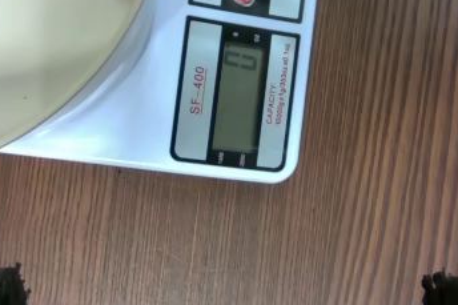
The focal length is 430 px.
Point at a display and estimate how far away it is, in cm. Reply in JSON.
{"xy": [242, 65], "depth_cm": 20.5}
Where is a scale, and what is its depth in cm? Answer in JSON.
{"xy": [187, 108], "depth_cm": 20.1}
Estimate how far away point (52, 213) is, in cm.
21.9
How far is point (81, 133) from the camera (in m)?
0.196
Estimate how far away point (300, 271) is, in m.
0.224
